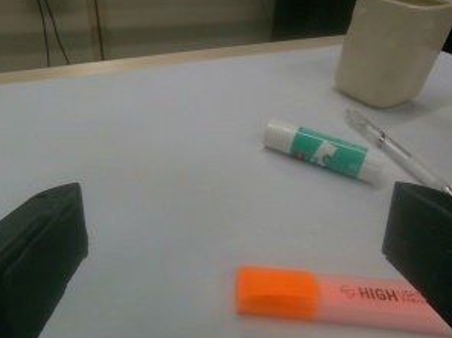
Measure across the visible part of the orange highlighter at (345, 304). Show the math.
Actual size ≈ 2.4 cm
Opposite edges: (344, 324), (348, 277)
Apparent size = sqrt((348 - 344)^2 + (324 - 277)^2) = 47 px
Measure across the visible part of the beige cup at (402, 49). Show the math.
Actual size ≈ 9.8 cm
Opposite edges: (348, 32), (433, 59)
Apparent size = sqrt((433 - 348)^2 + (59 - 32)^2) = 89 px
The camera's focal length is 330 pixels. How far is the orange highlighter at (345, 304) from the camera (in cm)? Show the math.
Distance = focal length * actual size / apparent size = 330 * 2.4 / 47 = 16.9 cm
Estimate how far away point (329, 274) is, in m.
0.195
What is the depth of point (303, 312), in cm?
16.9
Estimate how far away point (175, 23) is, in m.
1.573
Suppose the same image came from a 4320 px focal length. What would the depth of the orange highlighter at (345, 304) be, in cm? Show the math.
Distance = focal length * actual size / apparent size = 4320 * 2.4 / 47 = 220.6 cm
